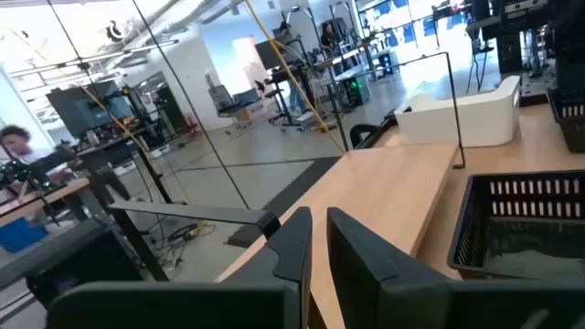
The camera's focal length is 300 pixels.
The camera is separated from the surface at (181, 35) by 519.1 centimeters.
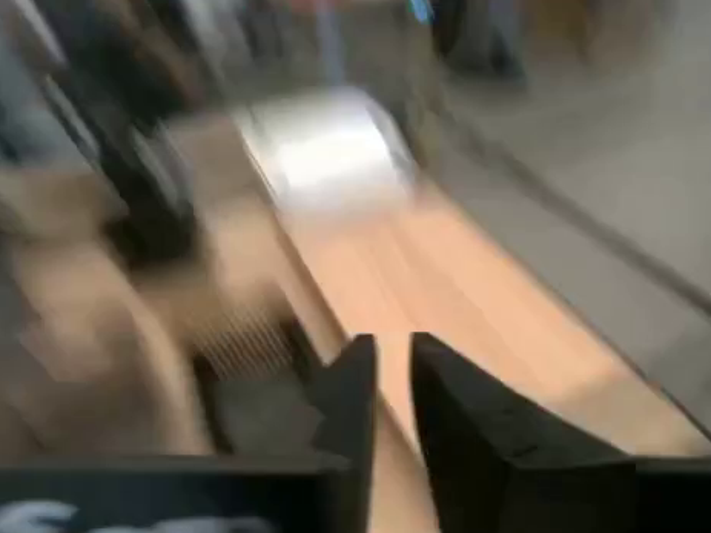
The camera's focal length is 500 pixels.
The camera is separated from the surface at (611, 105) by 270.8 centimeters.
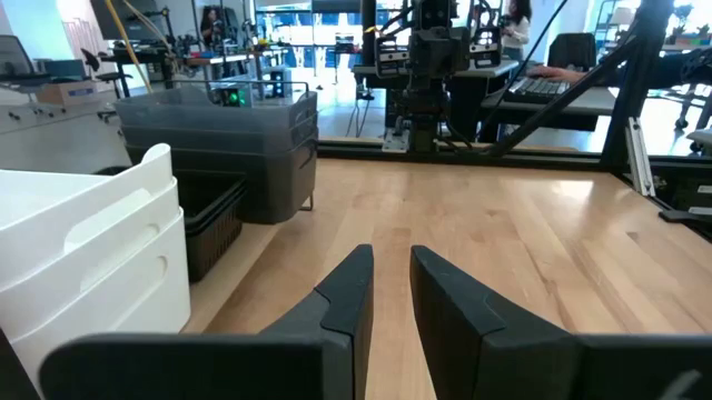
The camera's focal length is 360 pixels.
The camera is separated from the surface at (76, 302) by 15.8 centimeters.
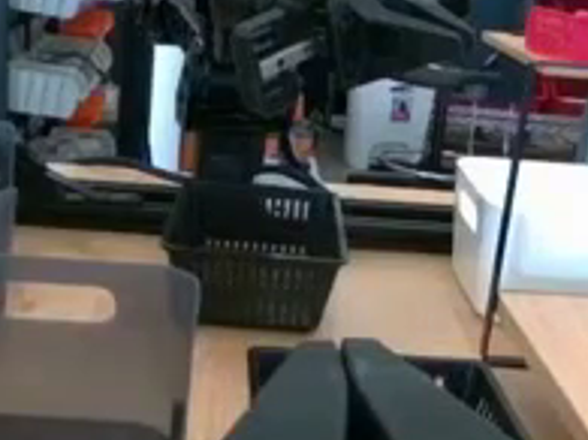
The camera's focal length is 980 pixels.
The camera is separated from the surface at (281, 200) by 72.4 centimeters.
